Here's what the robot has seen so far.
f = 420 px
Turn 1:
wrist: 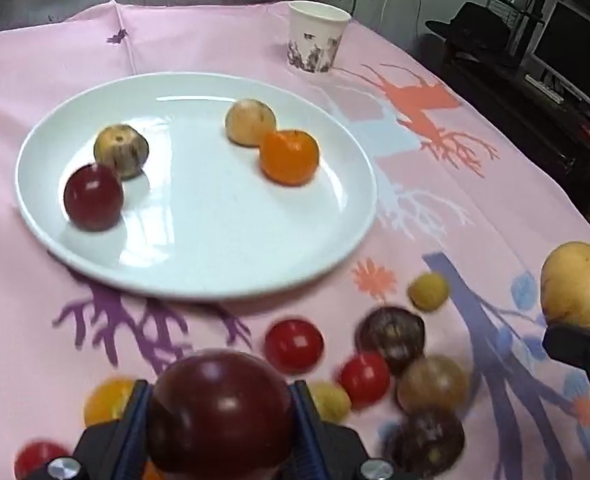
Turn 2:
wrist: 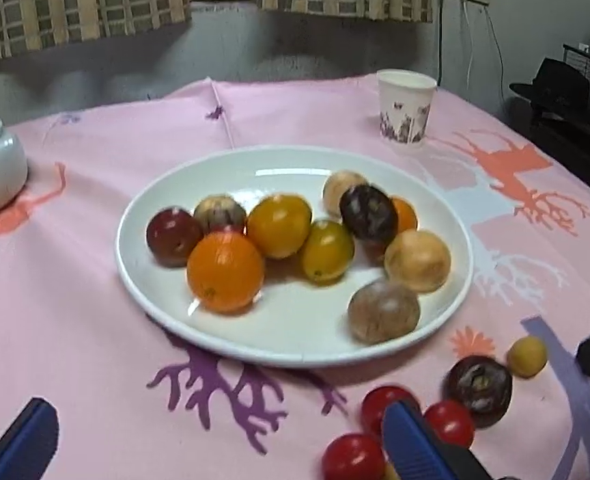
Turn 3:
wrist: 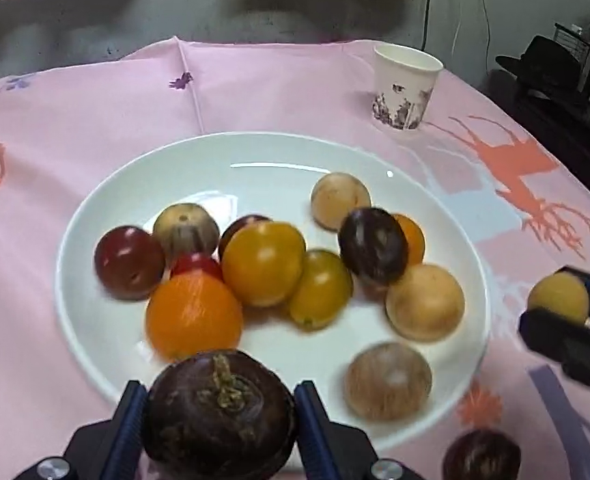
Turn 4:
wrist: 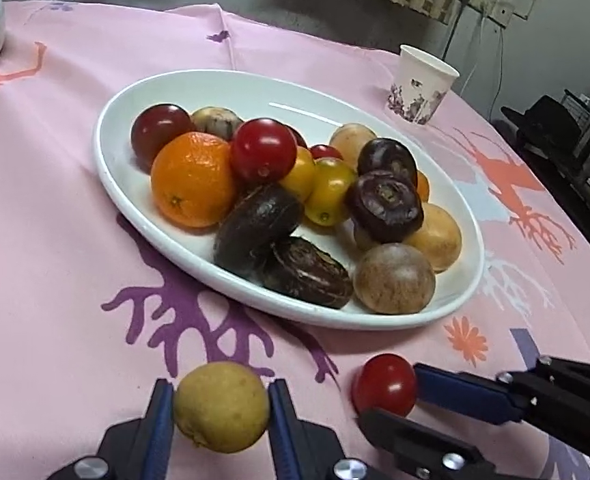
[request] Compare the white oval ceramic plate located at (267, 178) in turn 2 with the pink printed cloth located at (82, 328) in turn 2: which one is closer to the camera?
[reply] The pink printed cloth.
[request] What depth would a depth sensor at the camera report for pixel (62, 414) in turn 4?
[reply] 12.5 cm.
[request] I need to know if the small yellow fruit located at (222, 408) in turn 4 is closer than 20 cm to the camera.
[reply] Yes.
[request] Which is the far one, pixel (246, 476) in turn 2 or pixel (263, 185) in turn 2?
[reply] Pixel (263, 185) in turn 2.
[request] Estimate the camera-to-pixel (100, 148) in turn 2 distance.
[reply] 44.1 cm.
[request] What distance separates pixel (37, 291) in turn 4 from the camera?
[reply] 15.5 cm.
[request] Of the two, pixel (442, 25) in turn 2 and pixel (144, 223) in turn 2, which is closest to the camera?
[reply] Pixel (144, 223) in turn 2.
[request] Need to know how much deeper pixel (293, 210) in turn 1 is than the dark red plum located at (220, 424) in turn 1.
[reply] 20.7 cm.
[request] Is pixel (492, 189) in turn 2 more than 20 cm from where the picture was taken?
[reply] Yes.
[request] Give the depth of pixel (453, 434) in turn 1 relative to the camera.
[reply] 17.9 cm.
